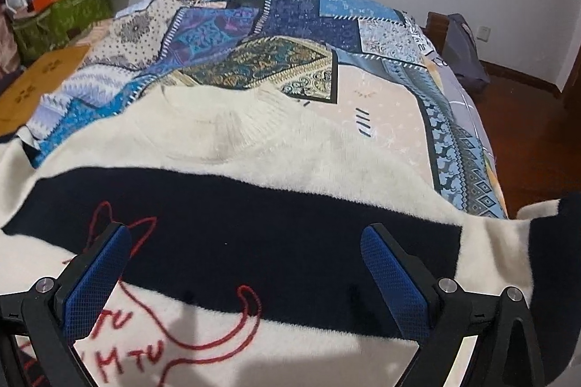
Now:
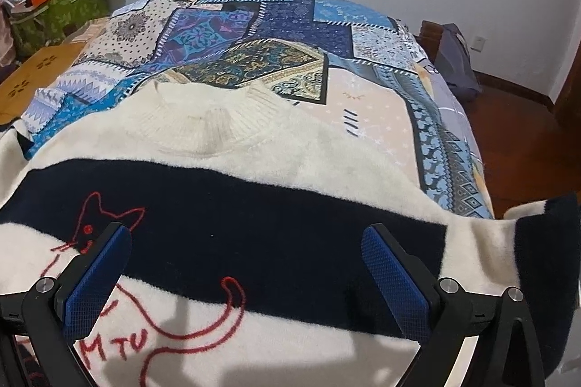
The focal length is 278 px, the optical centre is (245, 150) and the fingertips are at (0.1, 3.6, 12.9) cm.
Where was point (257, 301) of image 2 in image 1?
[272, 309]
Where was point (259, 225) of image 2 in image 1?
[274, 232]
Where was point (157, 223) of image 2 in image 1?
[169, 231]
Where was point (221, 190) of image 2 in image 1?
[233, 197]
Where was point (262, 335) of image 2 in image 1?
[277, 343]
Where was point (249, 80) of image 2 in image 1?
[257, 81]
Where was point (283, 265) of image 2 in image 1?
[298, 272]
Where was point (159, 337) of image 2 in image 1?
[175, 348]
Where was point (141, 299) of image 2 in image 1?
[156, 310]
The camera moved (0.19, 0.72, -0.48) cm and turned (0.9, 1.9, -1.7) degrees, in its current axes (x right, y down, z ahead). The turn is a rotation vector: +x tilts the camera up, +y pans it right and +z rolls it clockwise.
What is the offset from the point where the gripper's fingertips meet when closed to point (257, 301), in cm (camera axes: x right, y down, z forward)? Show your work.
In image 1: (272, 309)
Lens distortion: too large to triangulate
Depth ≈ 15.8 cm
Right of the camera ≈ 0.8 cm
Down from the camera ≈ 9.6 cm
Offset = (right, down, depth) - fingertips = (0.8, 9.6, 15.8) - (0.1, 3.6, 12.9) = (0.7, 6.0, 2.9) cm
Between the fingers? no
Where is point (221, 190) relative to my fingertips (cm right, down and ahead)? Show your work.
In image 1: (233, 197)
Lens distortion: small
Without the rotation = (233, 197) rotated by (-0.9, -1.9, 1.7) degrees = (222, 201)
Disparity in y = 201 - 190 = 11 px
Pixels from centre = 201 - 150 = 51 px
Depth = (focal length * move down - pixels from centre * move ahead) / disparity = (278 * 0.72 - 51 * (-0.48)) / 11 = (200.16 - (-24.48)) / 11 = 224.64 / 11 = 20.4 cm
Right of the camera = (x - centre x) * depth / focal length = (221 - 245) * 20.4 / 278 = -1.8 cm
Down from the camera = (y - centre y) * depth / focal length = (190 - 150) * 20.4 / 278 = 2.9 cm
Offset = (right, down, depth) - fingertips = (-1.8, 2.9, 20.4) - (0.1, 3.6, 12.9) = (-1.9, -0.7, 7.5) cm
Between the fingers? no
